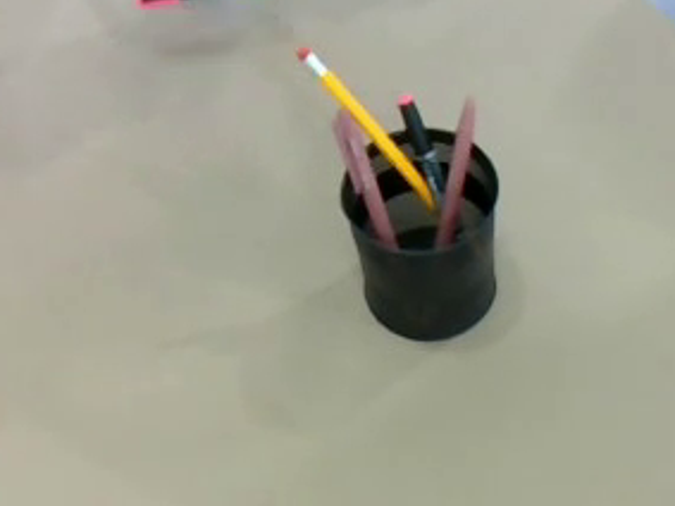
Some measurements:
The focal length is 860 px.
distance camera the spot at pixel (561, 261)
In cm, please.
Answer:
Roughly 52.9 centimetres.
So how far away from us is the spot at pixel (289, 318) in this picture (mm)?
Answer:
Maybe 536 millimetres.
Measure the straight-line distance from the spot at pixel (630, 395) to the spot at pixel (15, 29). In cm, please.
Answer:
Best guess: 61.0 centimetres.
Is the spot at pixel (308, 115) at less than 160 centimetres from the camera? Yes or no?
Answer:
Yes
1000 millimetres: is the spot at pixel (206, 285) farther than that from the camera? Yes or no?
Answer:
No
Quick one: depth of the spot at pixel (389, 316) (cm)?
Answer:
About 50.7 centimetres.
